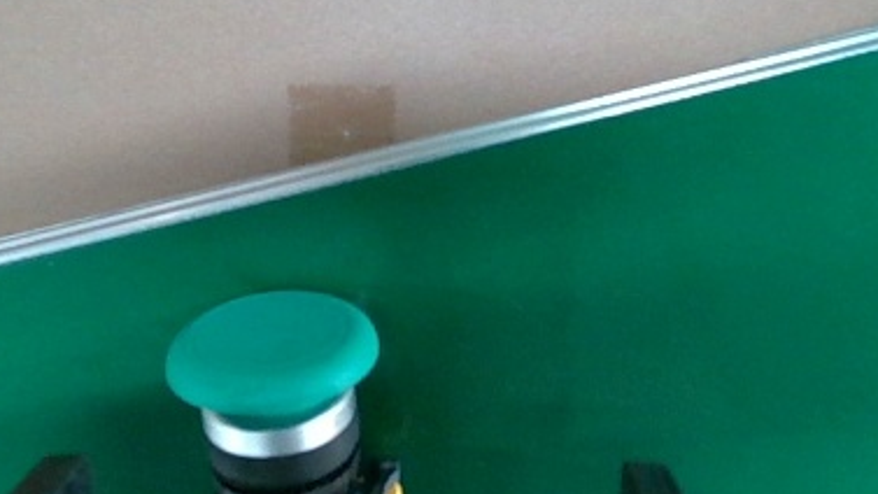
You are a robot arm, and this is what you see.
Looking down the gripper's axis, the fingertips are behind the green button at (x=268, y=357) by 0.5 centimetres.
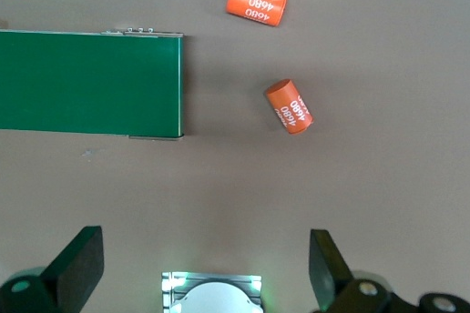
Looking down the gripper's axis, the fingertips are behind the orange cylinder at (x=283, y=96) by 38.4 centimetres.
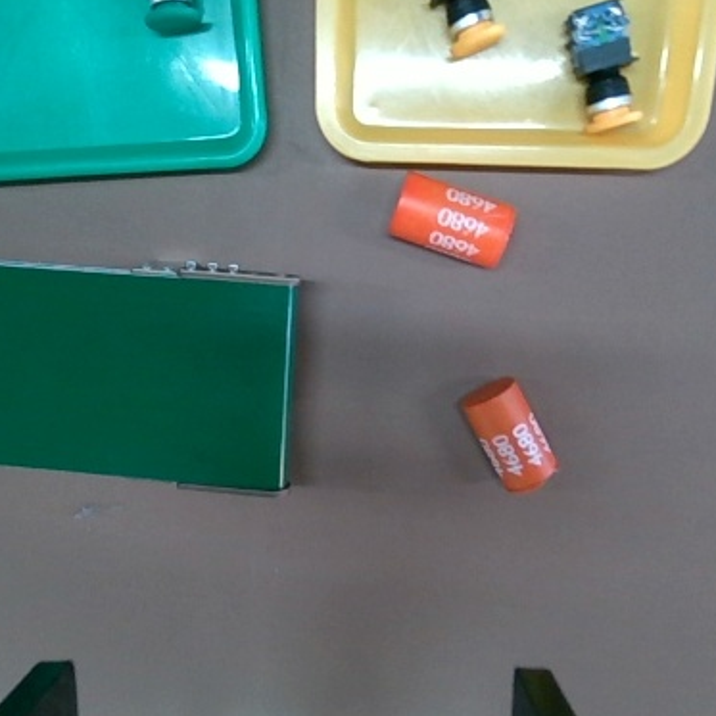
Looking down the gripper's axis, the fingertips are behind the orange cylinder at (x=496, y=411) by 39.1 centimetres.
